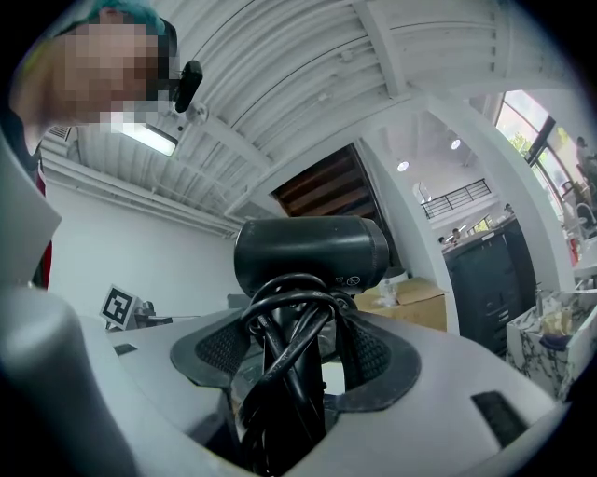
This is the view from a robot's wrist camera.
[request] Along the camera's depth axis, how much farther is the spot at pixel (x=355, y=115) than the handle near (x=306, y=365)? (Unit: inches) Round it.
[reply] 40in
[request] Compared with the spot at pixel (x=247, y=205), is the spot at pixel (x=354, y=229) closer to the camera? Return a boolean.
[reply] true
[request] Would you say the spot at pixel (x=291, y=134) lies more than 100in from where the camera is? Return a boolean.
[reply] false
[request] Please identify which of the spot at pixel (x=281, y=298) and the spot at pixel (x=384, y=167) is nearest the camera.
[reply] the spot at pixel (x=281, y=298)
